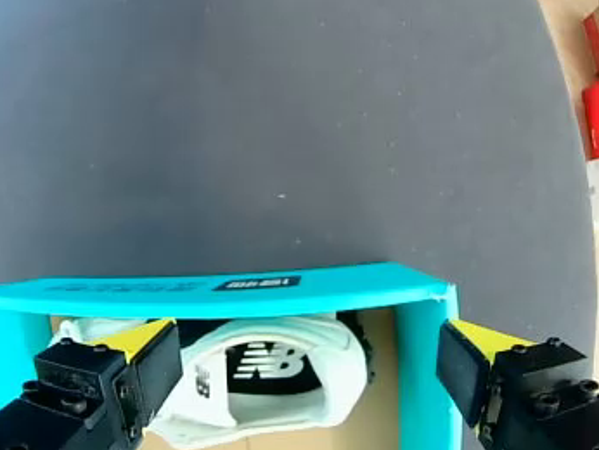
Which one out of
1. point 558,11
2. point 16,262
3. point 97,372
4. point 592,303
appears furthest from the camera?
point 558,11

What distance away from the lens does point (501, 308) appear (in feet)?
1.011

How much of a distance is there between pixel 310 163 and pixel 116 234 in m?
0.200

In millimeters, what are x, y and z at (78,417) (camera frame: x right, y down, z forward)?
(-44, 40, 56)

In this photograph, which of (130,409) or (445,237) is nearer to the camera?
(130,409)

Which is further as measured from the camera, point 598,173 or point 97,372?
point 598,173

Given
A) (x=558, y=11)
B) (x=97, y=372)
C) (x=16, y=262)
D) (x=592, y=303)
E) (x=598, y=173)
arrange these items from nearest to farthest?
(x=97, y=372), (x=592, y=303), (x=16, y=262), (x=598, y=173), (x=558, y=11)

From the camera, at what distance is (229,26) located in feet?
1.073

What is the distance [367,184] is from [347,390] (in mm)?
179

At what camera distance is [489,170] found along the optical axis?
312 millimetres

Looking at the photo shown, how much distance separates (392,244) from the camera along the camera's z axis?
31.5cm

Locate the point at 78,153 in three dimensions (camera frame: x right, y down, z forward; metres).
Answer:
(-0.235, -0.070, 0.332)

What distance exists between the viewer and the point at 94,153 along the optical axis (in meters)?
0.331

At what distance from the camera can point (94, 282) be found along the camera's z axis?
0.294 meters

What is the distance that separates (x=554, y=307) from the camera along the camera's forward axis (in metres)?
0.305

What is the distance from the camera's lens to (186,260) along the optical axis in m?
0.323

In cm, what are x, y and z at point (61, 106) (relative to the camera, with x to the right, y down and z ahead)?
(-27.2, -12.6, 33.5)

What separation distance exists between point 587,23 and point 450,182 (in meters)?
1.479

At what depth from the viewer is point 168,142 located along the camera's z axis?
0.327m

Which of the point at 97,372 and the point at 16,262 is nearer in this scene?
the point at 97,372

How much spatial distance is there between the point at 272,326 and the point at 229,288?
3.8cm

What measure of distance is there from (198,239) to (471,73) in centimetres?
31.0

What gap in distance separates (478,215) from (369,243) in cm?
10.7
